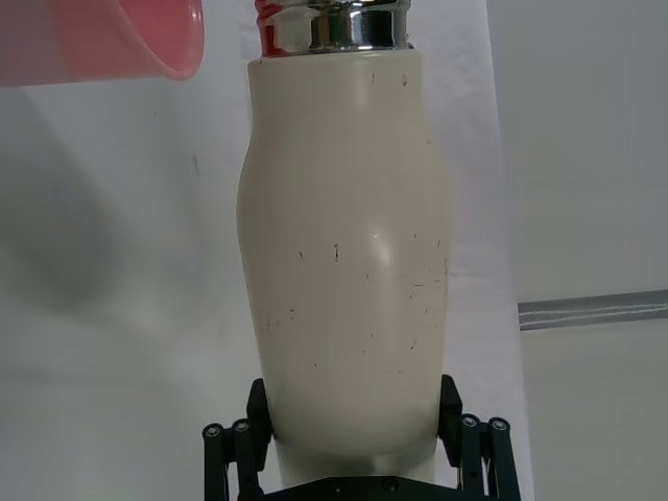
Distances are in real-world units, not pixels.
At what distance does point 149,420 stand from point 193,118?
0.235m

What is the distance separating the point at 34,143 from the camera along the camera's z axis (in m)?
0.173

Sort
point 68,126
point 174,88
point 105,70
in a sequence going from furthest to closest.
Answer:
point 174,88 → point 68,126 → point 105,70

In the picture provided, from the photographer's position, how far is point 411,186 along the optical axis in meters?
0.106

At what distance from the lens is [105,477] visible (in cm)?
19.0

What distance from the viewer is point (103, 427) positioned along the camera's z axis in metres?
0.193

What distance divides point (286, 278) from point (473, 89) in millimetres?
503

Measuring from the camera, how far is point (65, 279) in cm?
18.1

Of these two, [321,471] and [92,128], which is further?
[92,128]

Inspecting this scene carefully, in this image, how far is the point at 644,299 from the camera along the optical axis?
2.393 ft

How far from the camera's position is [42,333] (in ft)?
0.543

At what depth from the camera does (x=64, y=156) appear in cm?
18.9

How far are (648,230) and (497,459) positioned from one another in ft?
2.541

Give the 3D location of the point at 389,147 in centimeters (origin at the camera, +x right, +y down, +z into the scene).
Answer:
(1.3, -2.7, 10.1)

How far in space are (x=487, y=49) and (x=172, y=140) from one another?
42.9 centimetres

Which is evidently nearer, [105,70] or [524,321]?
[105,70]

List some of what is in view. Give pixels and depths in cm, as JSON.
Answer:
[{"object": "thermos", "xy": [346, 262], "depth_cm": 10.7}, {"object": "cup lid", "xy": [99, 39], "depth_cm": 10.3}]

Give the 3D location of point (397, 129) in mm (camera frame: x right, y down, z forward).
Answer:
(15, -31, 101)
